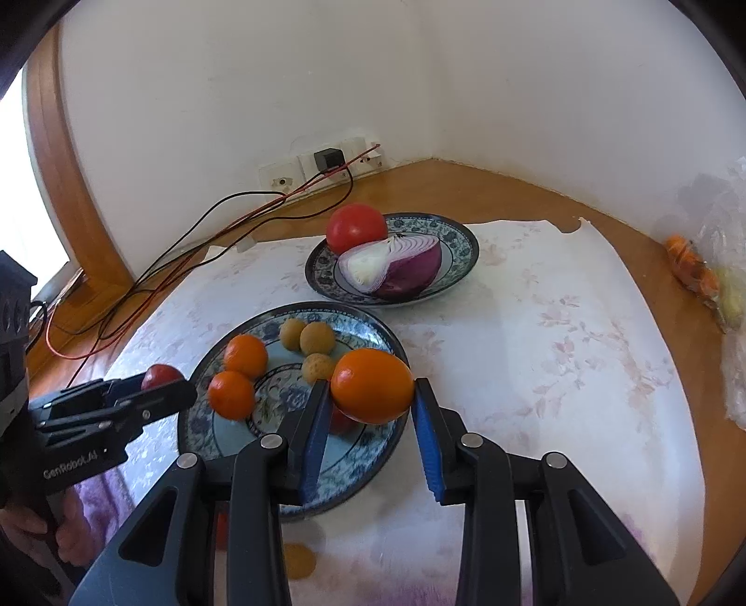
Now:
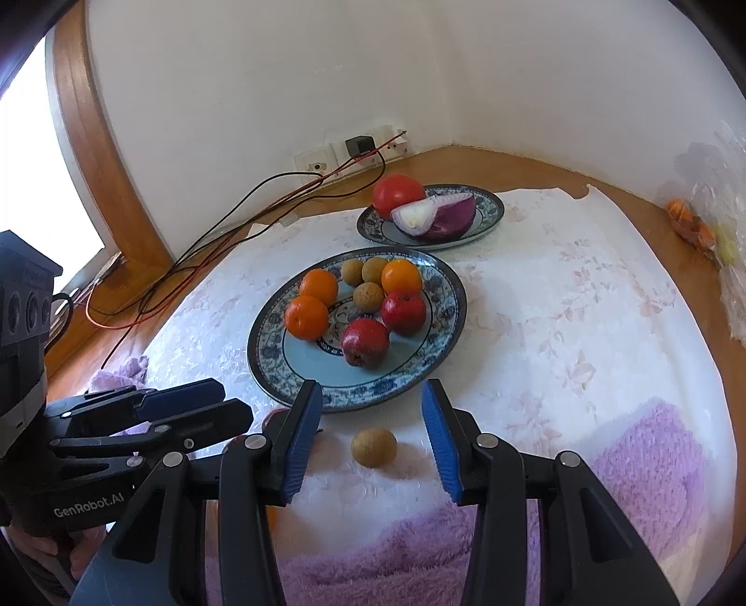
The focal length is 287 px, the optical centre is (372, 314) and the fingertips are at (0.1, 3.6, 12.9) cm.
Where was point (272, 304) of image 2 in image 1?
[205, 365]
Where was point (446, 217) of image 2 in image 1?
[401, 274]
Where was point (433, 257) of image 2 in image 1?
[382, 324]
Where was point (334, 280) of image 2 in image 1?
[263, 349]
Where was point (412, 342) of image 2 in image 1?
[344, 440]
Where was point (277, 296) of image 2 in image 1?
[212, 354]
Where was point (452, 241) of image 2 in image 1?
[409, 301]
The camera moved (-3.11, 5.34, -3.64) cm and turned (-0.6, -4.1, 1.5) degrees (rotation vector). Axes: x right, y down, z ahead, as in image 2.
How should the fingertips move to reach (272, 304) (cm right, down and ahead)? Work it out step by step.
Same point in image 1: (205, 365)
Lens distortion: too large to triangulate
Estimated depth ≈ 25.6 cm
Right of the camera ≈ -9.2 cm
Down from the camera ≈ -1.0 cm
Offset = (right, down, depth) − fingertips = (-9.2, -1.0, 25.6) − (0.1, 3.6, 12.9) = (-9.3, -4.6, 12.7) cm
Between the fingers? no
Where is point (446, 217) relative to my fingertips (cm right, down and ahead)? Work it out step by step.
Same point in image 1: (401, 274)
Lens distortion: too large to triangulate
Estimated depth ≈ 23.5 cm
Right of the camera ≈ 6.6 cm
Down from the camera ≈ -8.5 cm
Offset = (right, down, depth) − fingertips = (6.6, -8.5, 23.5) − (0.1, 3.6, 12.9) = (6.5, -12.1, 10.6) cm
Between the fingers? no
